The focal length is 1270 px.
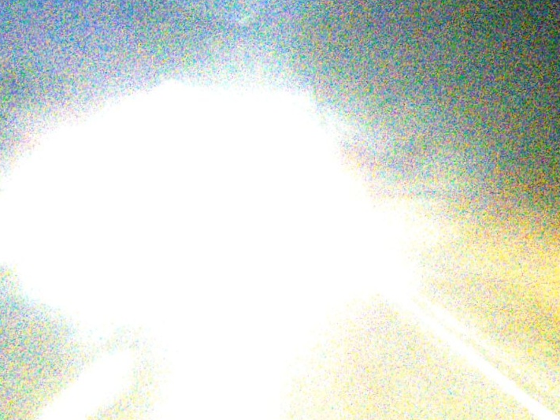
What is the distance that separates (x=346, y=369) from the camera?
38.3 ft

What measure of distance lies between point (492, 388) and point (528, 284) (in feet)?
28.8

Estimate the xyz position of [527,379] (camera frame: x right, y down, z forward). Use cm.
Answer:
(211, 138, 1078)

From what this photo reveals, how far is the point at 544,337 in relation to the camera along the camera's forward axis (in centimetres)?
1235

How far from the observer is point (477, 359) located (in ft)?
40.0

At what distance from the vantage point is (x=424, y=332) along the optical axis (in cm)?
1555

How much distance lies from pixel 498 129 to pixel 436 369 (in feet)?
101

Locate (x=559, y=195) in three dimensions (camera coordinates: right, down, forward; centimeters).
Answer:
(625, -31, 2817)

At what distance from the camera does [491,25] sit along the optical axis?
126ft

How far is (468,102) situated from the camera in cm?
4884

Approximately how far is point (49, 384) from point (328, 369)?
256 cm

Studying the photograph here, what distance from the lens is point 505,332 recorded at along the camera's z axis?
14.5 metres

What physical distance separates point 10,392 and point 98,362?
1.11m

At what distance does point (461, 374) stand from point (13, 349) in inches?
183

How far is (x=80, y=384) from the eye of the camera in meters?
9.98

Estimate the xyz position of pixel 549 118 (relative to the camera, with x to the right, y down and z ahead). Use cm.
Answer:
(711, -230, 3333)

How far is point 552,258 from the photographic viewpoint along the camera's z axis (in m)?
19.9
